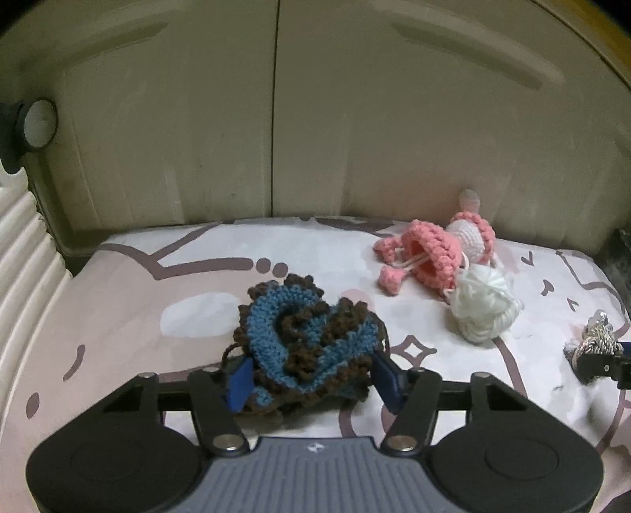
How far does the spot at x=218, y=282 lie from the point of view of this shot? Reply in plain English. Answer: The spot at x=218, y=282 sits about 8.7 in away.
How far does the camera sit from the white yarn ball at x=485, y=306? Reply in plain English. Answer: It's roughly 7.1 in from the lens.
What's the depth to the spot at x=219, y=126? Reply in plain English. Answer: 8.4 in or so.
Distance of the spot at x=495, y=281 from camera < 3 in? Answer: No.
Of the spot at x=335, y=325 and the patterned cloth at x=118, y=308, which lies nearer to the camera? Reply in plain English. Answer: Should be the spot at x=335, y=325.
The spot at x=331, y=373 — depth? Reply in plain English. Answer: About 5.3 in from the camera.
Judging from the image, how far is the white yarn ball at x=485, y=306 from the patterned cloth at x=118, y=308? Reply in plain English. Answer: Somewhere around 10.8 in.
